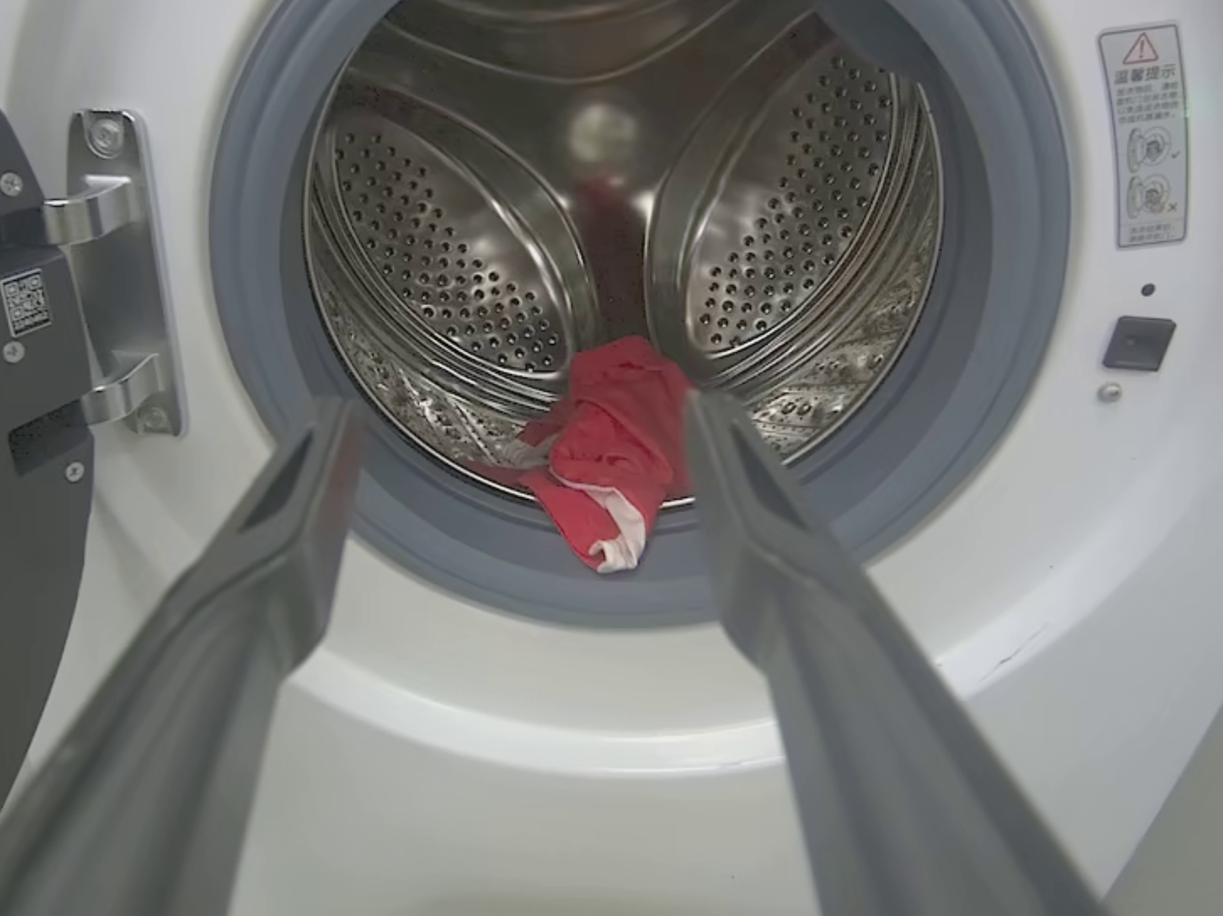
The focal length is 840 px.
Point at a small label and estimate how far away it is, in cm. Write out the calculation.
Pixel: (1144, 68)
Edges: (1138, 30), (1158, 242)
Span in pixels = sqrt((1158 - 1138)^2 + (242 - 30)^2) = 213 px
Actual span ≈ 8.0 cm
Distance from the camera = focal length * actual span / span in pixels = 840 * 8.0 / 213 = 31.5 cm
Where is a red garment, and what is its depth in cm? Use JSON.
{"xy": [605, 480], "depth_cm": 48.2}
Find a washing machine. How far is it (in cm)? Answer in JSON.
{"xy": [96, 118], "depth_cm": 32.3}
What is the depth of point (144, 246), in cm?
34.1
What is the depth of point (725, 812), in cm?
43.8
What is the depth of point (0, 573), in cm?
29.9
